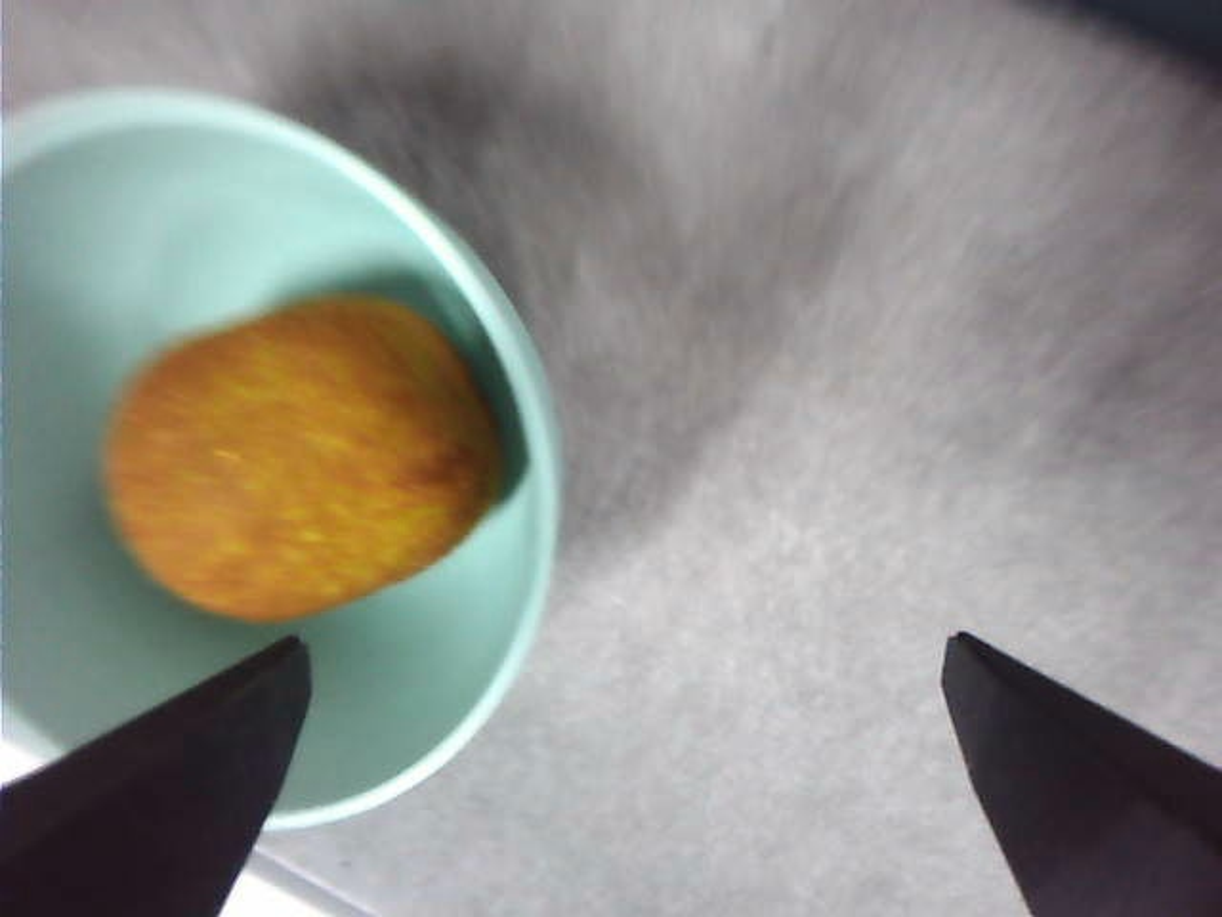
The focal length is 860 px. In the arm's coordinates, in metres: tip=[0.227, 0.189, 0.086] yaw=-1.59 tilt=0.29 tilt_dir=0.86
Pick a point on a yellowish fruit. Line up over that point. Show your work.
Yellowish fruit: pixel (296, 455)
Going straight down, the gripper lands at: (692, 547)
Gap right in the picture ≈ -0.061 m
Gap up in the picture ≈ 0.024 m
Picture right, in the arm's axes = (cos(yaw), sin(yaw)) = (cos(-1.59), sin(-1.59)) = (-0.019, -1.000)
Picture up, in the arm's axes = (-sin(yaw), cos(yaw)) = (1.000, -0.019)
Move = gap right * picture right + gap up * picture up = -0.061 * (-0.019, -1.000) + 0.024 * (1.000, -0.019) = (0.025, 0.061) m
Target = tip + move = (0.227, 0.189) + (0.025, 0.061) = (0.252, 0.250) m
Length of the move = sqrt(0.025^2 + 0.061^2) = 0.066 m
Lined up before the move (within 0.02 m)? 0.066 >= 0.02, so no
